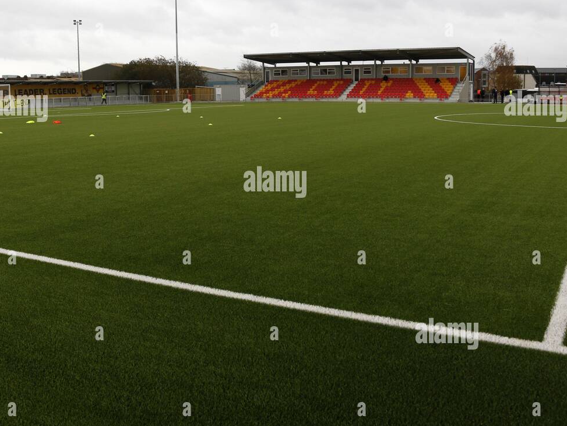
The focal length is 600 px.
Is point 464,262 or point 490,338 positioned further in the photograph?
point 464,262

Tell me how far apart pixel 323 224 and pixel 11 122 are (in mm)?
27482

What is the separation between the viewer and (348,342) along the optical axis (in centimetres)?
400

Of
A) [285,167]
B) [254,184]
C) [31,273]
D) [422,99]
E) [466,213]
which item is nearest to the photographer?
[31,273]

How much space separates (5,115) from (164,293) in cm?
4014

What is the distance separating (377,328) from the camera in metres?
4.23

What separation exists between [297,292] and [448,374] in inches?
64.4

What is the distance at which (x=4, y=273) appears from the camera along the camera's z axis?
17.9 feet

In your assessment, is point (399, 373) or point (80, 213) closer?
point (399, 373)

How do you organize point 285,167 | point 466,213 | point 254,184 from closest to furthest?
point 466,213 → point 254,184 → point 285,167

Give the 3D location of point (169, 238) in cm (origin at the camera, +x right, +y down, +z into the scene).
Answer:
(-128, 29, 668)

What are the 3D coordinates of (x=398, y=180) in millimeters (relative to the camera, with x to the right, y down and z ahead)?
(2064, -590, 10691)

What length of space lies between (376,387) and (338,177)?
7.78 metres

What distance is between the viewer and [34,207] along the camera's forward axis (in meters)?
8.38

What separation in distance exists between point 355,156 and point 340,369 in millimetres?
11008

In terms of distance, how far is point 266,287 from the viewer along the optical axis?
5.05m

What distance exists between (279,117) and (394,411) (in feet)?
103

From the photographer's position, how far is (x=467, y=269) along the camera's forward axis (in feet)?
18.2

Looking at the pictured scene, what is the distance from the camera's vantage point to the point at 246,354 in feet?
12.5

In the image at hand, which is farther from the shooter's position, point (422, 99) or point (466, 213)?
point (422, 99)

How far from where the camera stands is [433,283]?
517 centimetres

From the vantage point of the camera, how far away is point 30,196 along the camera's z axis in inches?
362

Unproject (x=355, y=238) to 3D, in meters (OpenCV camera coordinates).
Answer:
(0.80, 0.29, 6.66)
